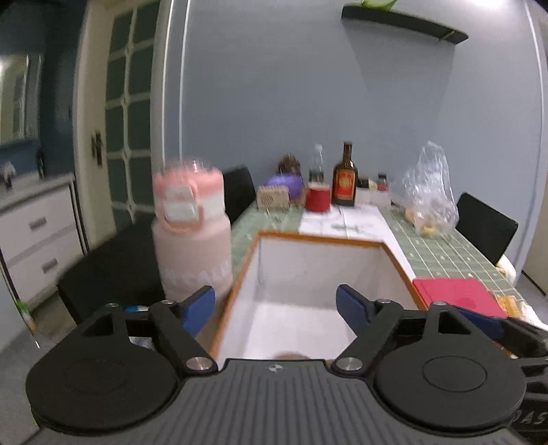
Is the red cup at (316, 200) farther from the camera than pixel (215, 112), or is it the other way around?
Pixel (215, 112) is the farther one.
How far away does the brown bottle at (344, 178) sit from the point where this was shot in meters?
0.921m.
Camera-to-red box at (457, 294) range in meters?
Approximately 0.248m.
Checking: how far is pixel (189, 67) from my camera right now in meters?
1.006m or so.
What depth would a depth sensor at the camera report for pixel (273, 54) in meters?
I'd say 0.938m.
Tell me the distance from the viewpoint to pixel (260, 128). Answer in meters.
Looks like 1.072m.
